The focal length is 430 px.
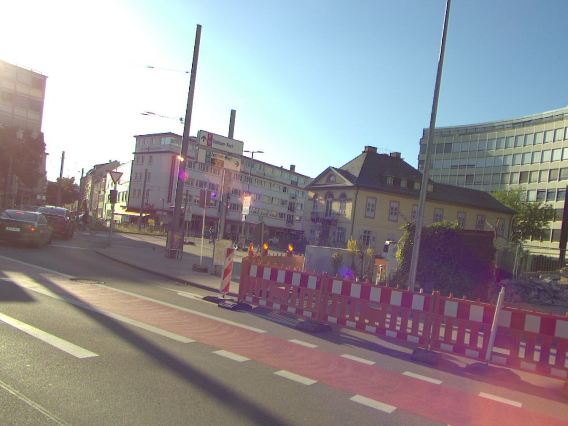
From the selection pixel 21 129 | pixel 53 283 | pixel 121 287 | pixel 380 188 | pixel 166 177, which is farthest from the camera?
pixel 166 177

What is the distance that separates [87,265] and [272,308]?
311 inches

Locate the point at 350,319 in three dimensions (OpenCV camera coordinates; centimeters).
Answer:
(154, 237, 987)

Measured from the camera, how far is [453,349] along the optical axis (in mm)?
7170

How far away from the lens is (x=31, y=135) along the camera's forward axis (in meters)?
56.0

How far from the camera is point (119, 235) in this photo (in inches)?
1453

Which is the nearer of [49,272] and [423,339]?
[423,339]

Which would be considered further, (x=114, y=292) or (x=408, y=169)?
(x=408, y=169)

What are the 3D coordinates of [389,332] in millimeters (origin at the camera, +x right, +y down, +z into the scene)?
(1927, 2099, 7795)

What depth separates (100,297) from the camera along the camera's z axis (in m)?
8.67

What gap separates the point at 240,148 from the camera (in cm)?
1552

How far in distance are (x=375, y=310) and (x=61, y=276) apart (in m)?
8.17

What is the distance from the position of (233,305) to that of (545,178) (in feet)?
259

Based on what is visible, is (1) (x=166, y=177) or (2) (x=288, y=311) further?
(1) (x=166, y=177)

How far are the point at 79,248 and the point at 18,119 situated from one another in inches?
1978

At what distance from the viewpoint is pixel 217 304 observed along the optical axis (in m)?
10.00

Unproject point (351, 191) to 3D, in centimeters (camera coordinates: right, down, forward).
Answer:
(874, -258, 5626)

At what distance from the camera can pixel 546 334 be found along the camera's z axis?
6.56m

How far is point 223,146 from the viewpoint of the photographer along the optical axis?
15.1 metres

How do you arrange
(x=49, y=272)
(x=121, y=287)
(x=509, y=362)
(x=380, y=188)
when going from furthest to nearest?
(x=380, y=188) → (x=49, y=272) → (x=121, y=287) → (x=509, y=362)

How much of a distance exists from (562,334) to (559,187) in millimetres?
76644

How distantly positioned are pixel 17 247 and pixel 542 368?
18.0 metres

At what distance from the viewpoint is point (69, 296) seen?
822 cm
